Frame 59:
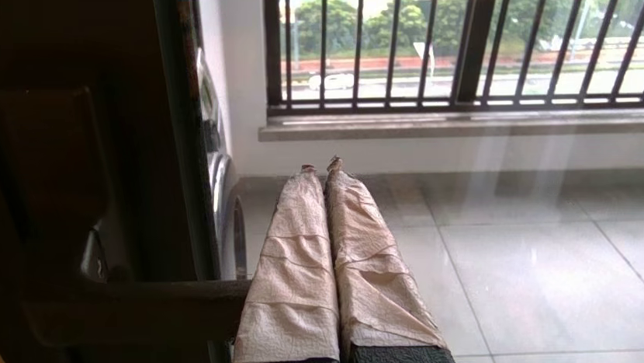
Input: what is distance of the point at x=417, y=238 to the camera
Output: 2.08 m
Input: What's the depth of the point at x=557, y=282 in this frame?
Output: 1.85 m
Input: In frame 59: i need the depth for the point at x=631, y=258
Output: 1.94 m
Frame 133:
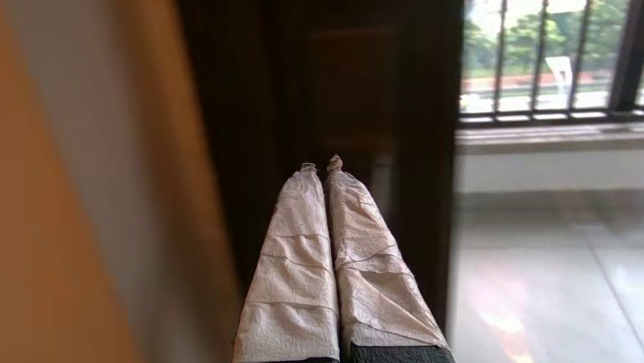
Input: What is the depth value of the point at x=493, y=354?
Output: 1.60 m
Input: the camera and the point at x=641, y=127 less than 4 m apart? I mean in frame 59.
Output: yes
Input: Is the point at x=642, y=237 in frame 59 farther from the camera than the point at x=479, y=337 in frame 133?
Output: yes
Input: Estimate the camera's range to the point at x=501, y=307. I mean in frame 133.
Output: 1.78 m
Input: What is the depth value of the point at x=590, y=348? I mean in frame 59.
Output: 1.59 m
